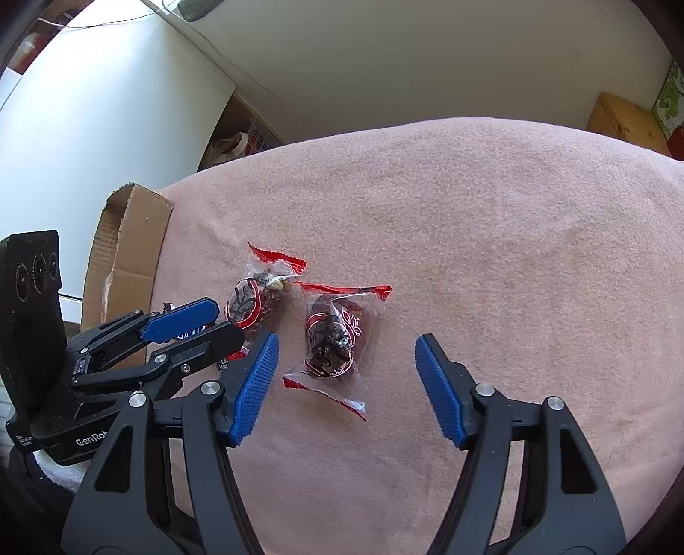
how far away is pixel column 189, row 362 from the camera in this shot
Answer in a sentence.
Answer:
In camera coordinates, pixel column 189, row 362 has a depth of 4.2 inches.
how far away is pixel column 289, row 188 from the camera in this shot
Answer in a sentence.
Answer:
In camera coordinates, pixel column 289, row 188 has a depth of 7.8 inches.
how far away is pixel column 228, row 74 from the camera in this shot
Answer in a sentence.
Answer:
In camera coordinates, pixel column 228, row 74 has a depth of 19.7 inches.
